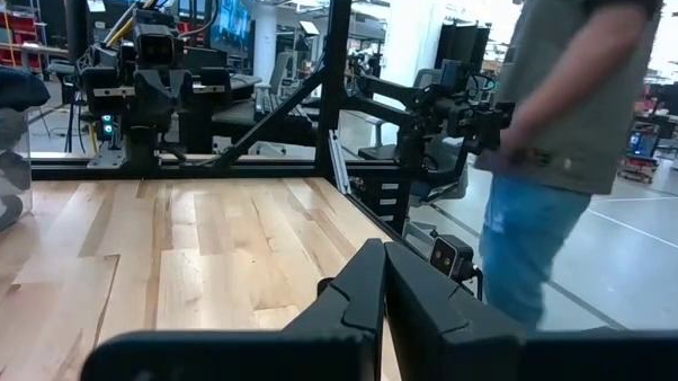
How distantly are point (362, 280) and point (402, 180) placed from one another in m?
0.902

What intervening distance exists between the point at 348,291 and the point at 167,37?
55.4 centimetres

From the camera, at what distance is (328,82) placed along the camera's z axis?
31.13 inches

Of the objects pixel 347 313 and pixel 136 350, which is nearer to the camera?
pixel 136 350

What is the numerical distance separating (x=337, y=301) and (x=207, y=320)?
344 millimetres

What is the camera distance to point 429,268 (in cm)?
8.4

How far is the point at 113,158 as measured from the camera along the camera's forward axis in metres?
0.675

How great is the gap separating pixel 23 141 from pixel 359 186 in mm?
632

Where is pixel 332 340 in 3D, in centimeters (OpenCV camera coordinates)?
(-0.1, 1.4, 3.5)

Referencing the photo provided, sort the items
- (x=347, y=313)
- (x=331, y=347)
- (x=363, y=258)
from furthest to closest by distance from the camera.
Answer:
(x=363, y=258) → (x=347, y=313) → (x=331, y=347)

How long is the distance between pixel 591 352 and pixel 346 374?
0.024 meters

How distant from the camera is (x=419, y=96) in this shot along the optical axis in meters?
0.903

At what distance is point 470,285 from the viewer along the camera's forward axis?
448 millimetres

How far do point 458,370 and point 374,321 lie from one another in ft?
0.051

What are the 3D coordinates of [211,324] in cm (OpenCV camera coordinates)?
(-12.7, 13.3, 36.4)

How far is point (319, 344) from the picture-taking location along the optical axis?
35 millimetres

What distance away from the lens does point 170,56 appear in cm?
52.2

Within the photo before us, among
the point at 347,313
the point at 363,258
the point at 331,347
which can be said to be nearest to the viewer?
the point at 331,347

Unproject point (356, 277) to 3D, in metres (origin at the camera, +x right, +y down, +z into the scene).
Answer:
(0.004, 0.019, 0.079)

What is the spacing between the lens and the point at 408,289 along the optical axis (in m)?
0.076

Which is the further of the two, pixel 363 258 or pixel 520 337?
pixel 363 258

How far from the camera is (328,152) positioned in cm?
81.4

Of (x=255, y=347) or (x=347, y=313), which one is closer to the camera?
(x=255, y=347)
